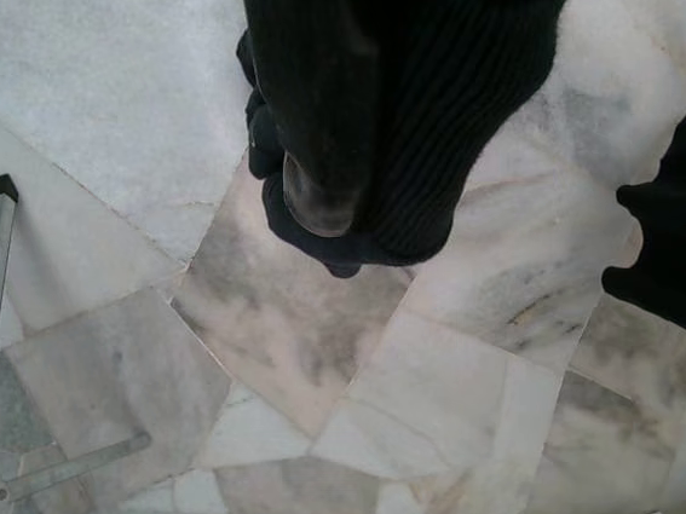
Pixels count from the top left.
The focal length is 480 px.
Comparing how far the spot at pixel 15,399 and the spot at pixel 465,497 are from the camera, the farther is the spot at pixel 465,497.
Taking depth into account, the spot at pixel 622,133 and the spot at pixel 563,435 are 56 cm apart.
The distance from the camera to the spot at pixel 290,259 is 72 cm.
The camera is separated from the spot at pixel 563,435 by 91 cm.
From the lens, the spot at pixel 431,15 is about 6 cm away.
